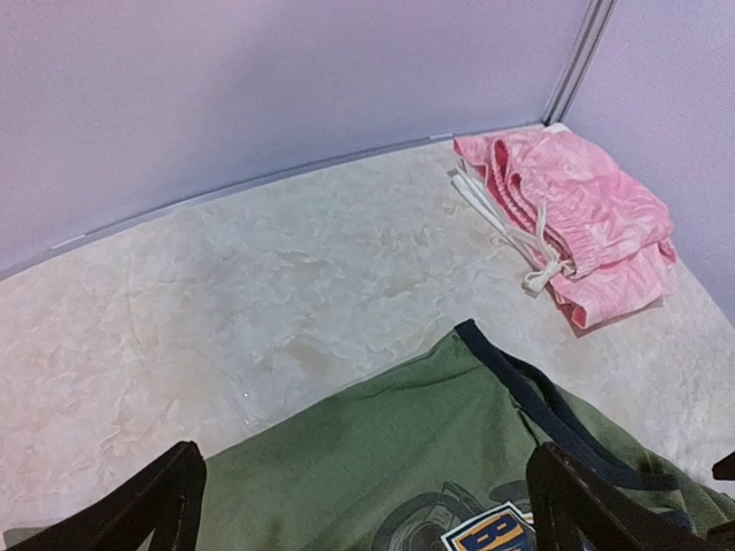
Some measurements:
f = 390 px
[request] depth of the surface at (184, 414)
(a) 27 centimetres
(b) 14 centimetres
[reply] (a)
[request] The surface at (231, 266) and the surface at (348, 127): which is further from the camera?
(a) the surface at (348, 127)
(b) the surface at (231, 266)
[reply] (a)
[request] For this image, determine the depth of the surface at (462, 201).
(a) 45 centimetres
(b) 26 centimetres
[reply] (a)
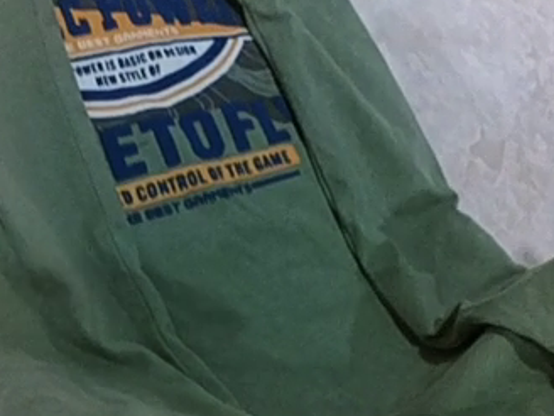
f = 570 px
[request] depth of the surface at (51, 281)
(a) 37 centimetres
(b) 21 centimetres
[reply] (b)
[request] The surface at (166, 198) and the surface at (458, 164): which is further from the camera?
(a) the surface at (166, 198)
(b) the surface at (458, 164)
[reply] (b)
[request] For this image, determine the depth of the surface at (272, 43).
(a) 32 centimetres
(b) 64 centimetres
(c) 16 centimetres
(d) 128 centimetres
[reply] (a)
